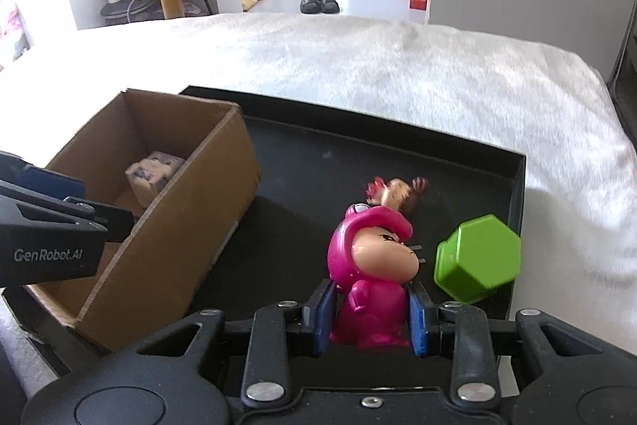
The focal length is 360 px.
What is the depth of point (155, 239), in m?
0.19
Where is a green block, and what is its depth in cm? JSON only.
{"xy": [478, 259], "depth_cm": 21.2}
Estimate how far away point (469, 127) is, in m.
0.39
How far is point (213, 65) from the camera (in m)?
0.51
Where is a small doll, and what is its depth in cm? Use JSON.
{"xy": [371, 263], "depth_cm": 12.1}
